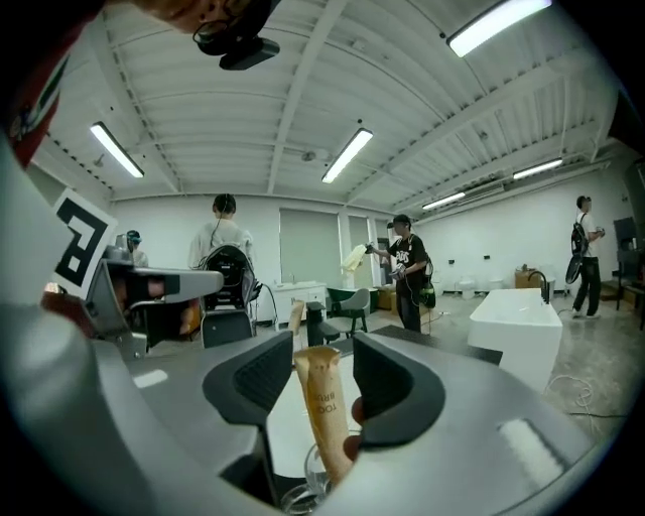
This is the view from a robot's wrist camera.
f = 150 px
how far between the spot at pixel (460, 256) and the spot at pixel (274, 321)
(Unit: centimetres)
519.4 centimetres
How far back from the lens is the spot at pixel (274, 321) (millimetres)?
2791 millimetres
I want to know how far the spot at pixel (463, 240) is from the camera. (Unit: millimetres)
3429 millimetres
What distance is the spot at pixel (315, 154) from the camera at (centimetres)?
174.5 centimetres
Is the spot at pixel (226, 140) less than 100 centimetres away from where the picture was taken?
no
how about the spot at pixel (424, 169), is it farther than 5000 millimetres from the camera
no
